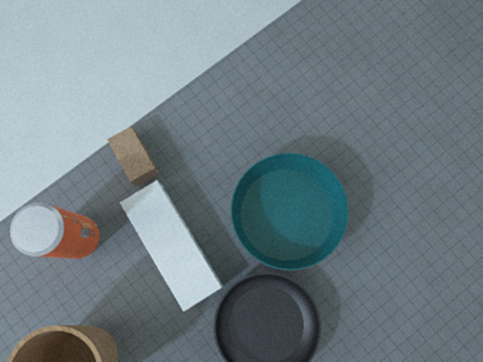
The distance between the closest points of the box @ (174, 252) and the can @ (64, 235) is 4.3 cm.
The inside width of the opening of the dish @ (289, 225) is 13.4 cm.
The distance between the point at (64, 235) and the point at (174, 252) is 13.2 cm.
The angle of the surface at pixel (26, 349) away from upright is 5°.
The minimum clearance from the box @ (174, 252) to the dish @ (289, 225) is 4.5 cm.
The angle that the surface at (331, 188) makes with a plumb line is 16°.
